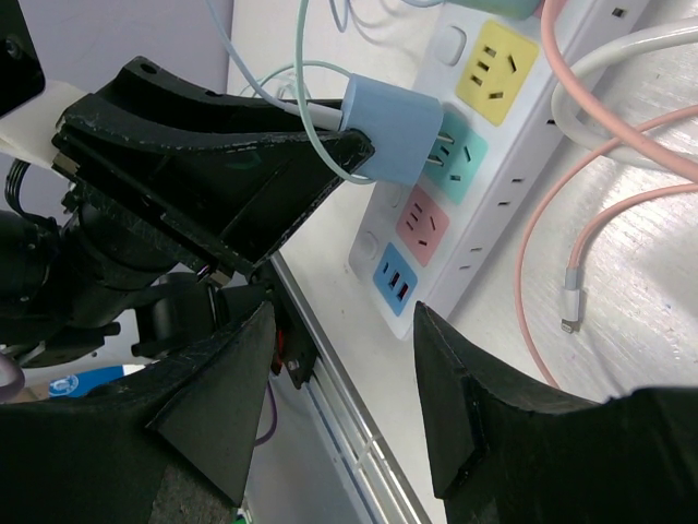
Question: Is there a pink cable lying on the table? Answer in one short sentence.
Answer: Yes, a pink cable is lying on the table.

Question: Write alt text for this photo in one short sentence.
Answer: A black robot gripper holds a light blue plug at a white strip with colourful panels.

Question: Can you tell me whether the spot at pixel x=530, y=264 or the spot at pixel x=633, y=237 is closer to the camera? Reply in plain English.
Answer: The spot at pixel x=633, y=237 is nearer.

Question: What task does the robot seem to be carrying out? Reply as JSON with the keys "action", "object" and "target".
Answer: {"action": "plug in or unplug", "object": "charger", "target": "power strip"}

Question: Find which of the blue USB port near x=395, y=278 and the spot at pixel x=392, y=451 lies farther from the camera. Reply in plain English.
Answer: Probably the spot at pixel x=392, y=451.

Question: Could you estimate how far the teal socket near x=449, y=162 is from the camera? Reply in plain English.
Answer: Its depth is about 20.9 cm.

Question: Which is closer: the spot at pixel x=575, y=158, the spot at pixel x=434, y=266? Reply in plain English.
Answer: The closer one is the spot at pixel x=575, y=158.

